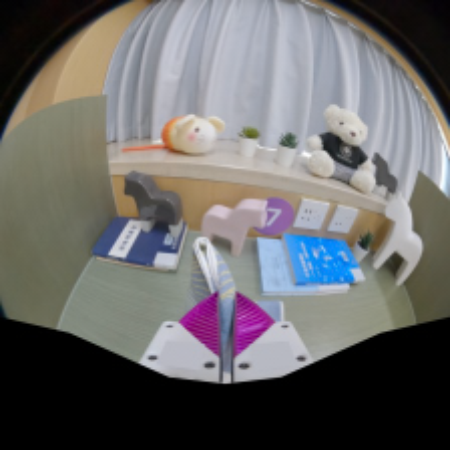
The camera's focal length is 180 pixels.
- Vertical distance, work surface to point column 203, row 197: 11.3 cm.
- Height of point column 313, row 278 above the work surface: 2.7 cm.
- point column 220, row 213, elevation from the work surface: 10.6 cm.
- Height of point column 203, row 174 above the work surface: 17.3 cm.
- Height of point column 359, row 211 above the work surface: 14.6 cm.
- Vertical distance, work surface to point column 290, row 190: 16.3 cm.
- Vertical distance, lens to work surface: 31.6 cm.
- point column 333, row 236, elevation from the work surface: 4.4 cm.
